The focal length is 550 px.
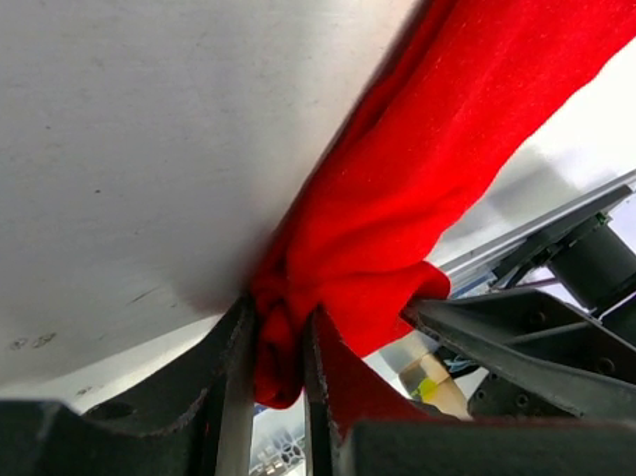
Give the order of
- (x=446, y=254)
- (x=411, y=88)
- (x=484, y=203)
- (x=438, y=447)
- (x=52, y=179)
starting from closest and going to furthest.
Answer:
(x=438, y=447), (x=52, y=179), (x=411, y=88), (x=484, y=203), (x=446, y=254)

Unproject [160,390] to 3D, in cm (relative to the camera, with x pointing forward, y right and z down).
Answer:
(8.3, -2.4, 2.4)

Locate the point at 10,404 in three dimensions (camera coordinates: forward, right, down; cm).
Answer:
(3.4, -1.9, 1.1)

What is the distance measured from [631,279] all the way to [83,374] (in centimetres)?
44.4

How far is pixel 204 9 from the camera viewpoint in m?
0.062

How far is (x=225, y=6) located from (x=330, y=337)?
70 mm

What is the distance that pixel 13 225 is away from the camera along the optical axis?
0.072 meters

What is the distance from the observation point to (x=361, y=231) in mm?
134

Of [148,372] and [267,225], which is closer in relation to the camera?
[267,225]

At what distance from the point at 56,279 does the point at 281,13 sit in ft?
0.182

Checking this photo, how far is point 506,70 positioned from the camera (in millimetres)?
112

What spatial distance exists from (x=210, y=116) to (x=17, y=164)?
26 mm

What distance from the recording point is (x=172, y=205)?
9.2 cm

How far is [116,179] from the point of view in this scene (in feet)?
0.254

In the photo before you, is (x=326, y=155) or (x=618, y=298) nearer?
(x=326, y=155)

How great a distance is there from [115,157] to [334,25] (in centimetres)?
3.6

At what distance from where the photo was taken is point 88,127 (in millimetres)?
66

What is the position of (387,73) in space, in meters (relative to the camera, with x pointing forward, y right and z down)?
(0.099, 0.012, -0.030)

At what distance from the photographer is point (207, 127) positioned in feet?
0.264

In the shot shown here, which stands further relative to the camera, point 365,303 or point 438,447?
point 365,303

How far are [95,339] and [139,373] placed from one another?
40mm

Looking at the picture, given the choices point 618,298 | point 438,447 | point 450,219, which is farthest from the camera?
point 618,298

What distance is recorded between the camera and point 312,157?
0.353 feet
